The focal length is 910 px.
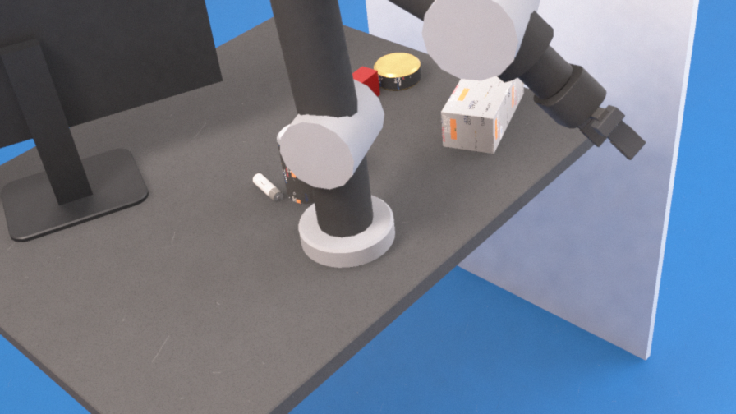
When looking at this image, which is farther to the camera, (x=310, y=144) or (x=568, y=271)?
(x=568, y=271)

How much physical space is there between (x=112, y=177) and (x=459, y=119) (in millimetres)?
574

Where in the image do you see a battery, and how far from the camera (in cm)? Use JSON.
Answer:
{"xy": [268, 187], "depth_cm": 142.5}

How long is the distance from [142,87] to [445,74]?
0.556m

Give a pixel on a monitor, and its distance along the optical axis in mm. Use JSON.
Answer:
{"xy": [85, 83], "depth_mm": 1390}

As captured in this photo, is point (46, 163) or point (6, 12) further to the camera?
point (46, 163)

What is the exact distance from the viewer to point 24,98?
1335 millimetres

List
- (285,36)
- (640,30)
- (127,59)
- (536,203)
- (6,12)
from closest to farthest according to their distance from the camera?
(285,36)
(6,12)
(127,59)
(640,30)
(536,203)

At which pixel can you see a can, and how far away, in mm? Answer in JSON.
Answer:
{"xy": [397, 71], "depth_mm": 1632}

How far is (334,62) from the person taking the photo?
1.127 metres

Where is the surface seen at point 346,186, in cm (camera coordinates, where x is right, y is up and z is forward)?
(-2.9, 2.8, 123.1)

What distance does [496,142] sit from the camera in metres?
1.471

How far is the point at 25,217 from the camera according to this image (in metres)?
1.438

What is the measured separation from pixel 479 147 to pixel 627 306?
80.4cm

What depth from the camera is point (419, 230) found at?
4.382ft

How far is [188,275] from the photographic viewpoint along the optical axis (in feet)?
4.286

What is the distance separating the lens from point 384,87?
1647 mm

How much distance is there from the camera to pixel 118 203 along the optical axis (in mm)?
1443

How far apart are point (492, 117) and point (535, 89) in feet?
1.303

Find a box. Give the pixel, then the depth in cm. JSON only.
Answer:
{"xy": [480, 113], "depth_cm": 143.9}

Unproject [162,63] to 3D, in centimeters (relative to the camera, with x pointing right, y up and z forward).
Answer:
(-32.1, 22.4, 142.5)
